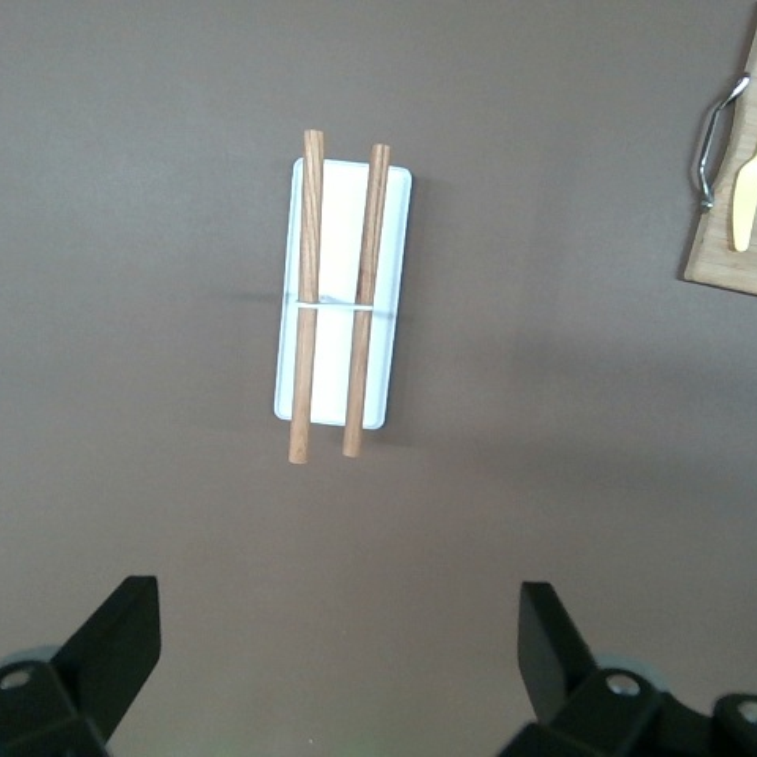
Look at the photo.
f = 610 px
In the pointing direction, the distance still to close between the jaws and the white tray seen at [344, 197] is 15.0 in.
